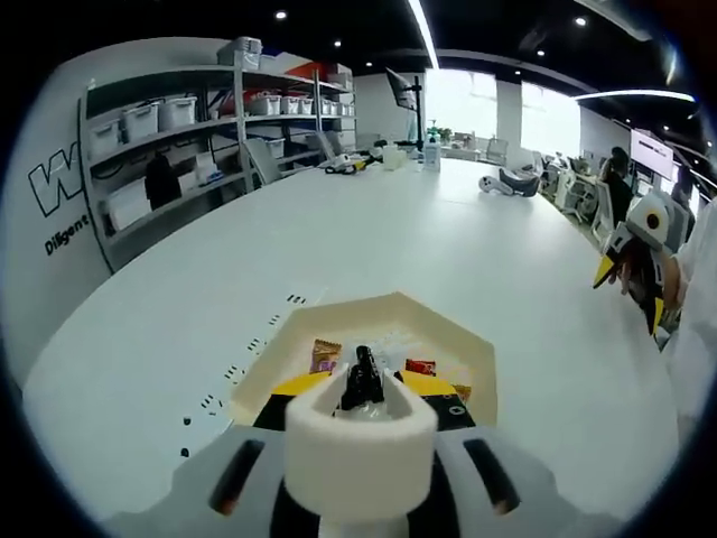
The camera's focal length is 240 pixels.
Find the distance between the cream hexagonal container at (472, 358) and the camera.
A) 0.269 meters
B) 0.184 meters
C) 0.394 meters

B

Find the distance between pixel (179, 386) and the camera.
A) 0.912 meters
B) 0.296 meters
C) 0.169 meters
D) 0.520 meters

C

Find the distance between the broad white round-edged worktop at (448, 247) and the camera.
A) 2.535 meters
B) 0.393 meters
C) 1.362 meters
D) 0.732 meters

B

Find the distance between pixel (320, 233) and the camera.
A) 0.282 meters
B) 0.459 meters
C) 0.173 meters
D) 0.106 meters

B

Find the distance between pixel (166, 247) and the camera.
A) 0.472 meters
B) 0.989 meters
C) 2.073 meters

A

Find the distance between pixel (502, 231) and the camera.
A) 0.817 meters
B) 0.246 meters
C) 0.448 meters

C

